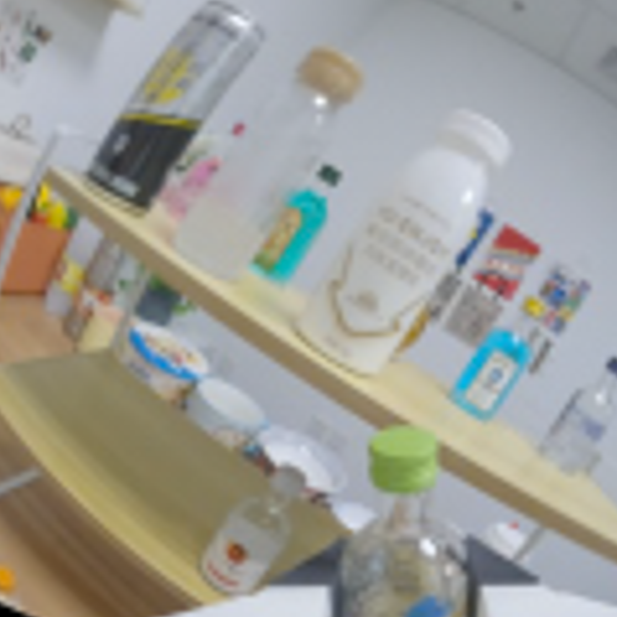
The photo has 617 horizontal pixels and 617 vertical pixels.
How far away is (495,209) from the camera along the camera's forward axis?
191.0 centimetres

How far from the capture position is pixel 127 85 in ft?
3.70

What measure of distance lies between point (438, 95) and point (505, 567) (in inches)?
88.45

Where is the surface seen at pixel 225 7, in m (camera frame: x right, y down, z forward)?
(-0.061, -0.187, 0.235)

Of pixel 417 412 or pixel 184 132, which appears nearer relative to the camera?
pixel 417 412

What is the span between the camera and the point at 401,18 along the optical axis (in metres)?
2.01

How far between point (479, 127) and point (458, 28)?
2.31 m

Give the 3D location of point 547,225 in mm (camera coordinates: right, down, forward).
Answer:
(1078, -396, 1853)

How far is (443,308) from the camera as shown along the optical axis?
6.446 ft

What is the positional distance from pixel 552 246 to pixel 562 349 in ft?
1.60

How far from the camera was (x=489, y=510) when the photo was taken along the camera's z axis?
1907 mm

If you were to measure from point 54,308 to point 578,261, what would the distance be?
6.645ft

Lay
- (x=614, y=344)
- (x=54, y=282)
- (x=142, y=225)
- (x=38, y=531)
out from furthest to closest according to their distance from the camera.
(x=614, y=344) > (x=54, y=282) > (x=38, y=531) > (x=142, y=225)

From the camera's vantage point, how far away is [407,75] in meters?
2.00

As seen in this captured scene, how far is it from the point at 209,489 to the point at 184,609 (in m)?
0.16

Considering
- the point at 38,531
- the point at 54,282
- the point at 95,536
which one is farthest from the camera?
the point at 54,282

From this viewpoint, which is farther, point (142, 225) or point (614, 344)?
point (614, 344)

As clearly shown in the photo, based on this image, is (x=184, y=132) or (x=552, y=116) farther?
(x=552, y=116)

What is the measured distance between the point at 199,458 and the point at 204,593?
157 mm

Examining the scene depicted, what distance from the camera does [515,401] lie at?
1.89 metres

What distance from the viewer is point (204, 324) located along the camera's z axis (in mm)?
2233

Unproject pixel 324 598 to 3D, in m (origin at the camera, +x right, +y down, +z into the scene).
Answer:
(0.001, 0.068, 0.091)

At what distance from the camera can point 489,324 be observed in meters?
1.91
